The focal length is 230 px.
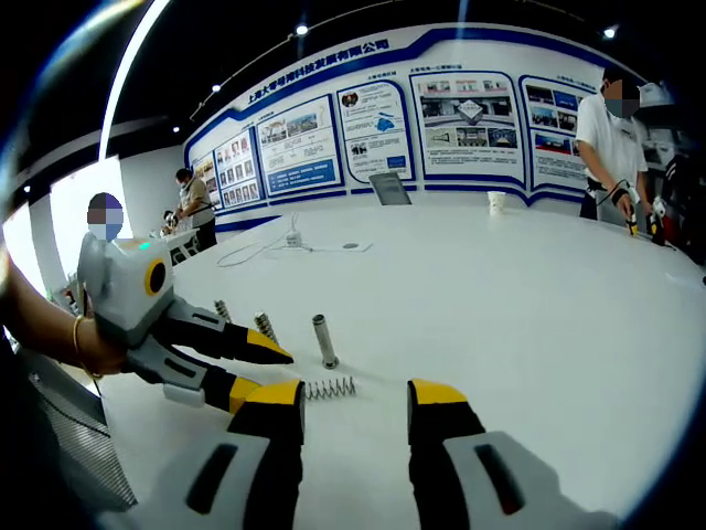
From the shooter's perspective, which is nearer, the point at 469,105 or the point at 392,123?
the point at 469,105

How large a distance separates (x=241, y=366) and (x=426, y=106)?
7.411 feet

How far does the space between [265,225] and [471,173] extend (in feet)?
5.744

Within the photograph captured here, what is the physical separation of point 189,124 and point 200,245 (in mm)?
3105

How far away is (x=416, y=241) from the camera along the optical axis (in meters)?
0.538

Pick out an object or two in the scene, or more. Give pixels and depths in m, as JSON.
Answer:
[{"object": "spring", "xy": [329, 387], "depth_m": 0.190}]

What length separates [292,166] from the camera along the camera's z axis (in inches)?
98.91

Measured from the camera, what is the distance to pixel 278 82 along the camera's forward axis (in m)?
2.020

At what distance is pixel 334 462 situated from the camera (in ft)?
0.406

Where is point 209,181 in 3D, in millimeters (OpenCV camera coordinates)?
(-2670, -1646, 3330)

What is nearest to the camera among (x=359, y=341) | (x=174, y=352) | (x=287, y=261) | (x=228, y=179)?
(x=174, y=352)

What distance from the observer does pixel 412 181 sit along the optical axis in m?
2.041

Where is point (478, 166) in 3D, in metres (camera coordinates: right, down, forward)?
(1.071, -0.945, 1.696)

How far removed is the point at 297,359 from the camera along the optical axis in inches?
9.09

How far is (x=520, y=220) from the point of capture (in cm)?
64.5

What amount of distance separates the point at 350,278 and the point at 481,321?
22.9 centimetres

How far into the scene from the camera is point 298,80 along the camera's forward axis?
6.344 feet

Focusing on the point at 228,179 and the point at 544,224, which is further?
the point at 228,179
